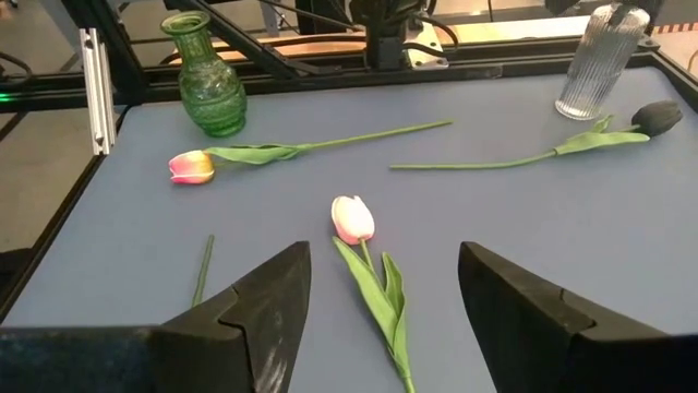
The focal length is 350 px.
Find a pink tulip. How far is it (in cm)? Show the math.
Pixel: (353, 218)
Endpoints: (343, 195), (360, 239)
Apparent span = sqrt((360 - 343)^2 + (239 - 195)^2) = 47 px
Physical span: about 4.4 cm
Distance from the camera = focal length * physical span / apparent span = 350 * 4.4 / 47 = 32.8 cm
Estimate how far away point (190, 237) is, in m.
0.343
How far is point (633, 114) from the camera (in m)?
0.422
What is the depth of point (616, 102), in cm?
44.0
